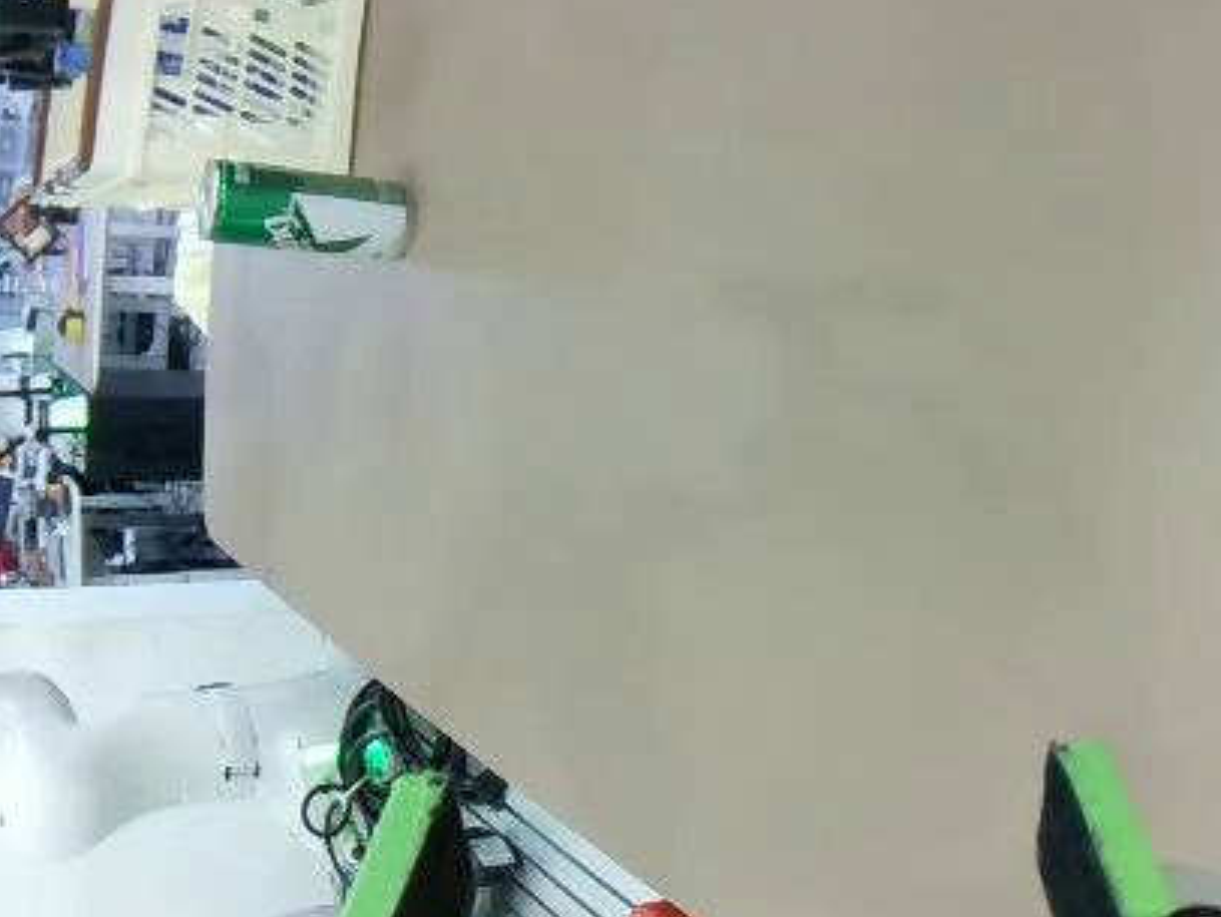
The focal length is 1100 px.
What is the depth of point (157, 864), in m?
1.27
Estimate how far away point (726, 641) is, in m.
0.42
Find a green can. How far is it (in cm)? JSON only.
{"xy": [305, 208], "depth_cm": 60.2}
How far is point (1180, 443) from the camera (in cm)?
26.7
